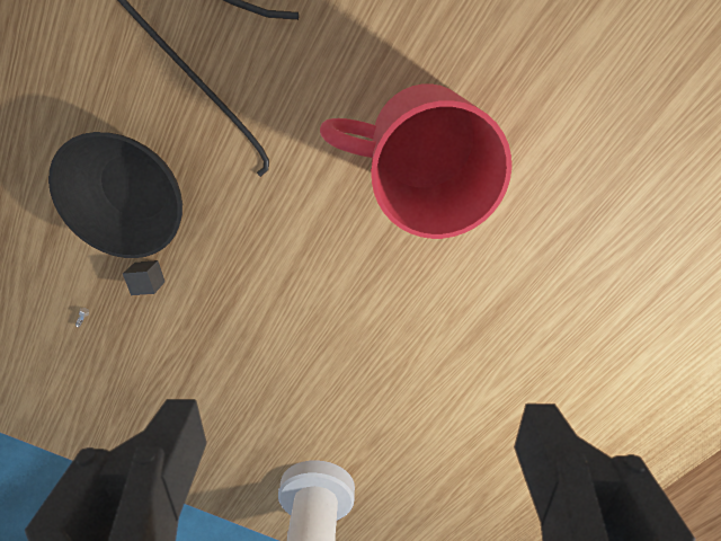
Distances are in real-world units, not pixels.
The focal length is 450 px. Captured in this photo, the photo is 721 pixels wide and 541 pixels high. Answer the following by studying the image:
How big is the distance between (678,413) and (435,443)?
10.15 inches

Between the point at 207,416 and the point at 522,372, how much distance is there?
341mm

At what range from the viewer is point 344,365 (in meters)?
0.460

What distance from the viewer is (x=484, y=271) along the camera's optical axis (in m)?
0.406

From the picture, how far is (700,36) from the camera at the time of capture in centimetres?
31.7

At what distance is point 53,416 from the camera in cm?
50.6

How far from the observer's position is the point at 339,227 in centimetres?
39.1

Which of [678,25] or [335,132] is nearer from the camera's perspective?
[335,132]

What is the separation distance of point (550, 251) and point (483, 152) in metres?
0.131

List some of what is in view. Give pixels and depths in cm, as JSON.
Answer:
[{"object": "bolt", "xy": [81, 317], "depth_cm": 43.5}, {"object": "block", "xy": [144, 277], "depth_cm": 39.4}, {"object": "bowl", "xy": [115, 194], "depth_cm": 37.9}, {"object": "mug", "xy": [430, 160], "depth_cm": 35.8}]

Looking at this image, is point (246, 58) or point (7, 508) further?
point (7, 508)

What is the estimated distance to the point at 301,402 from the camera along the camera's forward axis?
0.485 metres

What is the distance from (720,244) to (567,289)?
0.129 metres

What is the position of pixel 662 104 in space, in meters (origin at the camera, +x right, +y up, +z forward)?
(0.227, 0.125, 0.338)

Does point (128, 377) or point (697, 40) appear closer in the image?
point (697, 40)

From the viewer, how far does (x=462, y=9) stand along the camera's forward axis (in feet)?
1.029

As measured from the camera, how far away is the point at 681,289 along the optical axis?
40.8 centimetres

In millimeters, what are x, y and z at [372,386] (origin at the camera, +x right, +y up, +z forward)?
(12, -121, 472)
